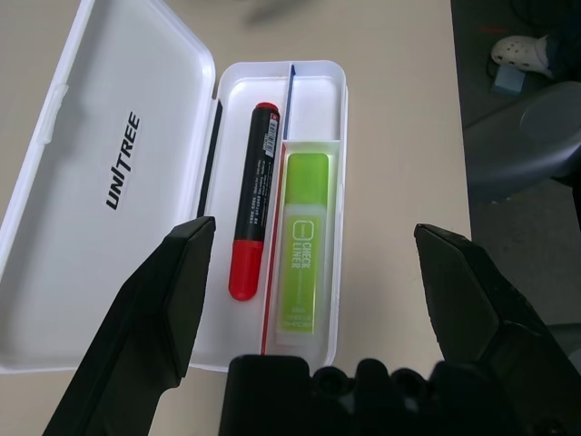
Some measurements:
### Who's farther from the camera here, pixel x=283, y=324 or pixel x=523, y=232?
pixel x=523, y=232

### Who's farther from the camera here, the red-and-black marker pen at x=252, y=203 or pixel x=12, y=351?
red-and-black marker pen at x=252, y=203

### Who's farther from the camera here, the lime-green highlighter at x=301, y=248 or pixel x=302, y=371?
lime-green highlighter at x=301, y=248

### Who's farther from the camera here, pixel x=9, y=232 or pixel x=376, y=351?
pixel x=376, y=351

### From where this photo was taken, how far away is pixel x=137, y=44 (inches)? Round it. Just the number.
8

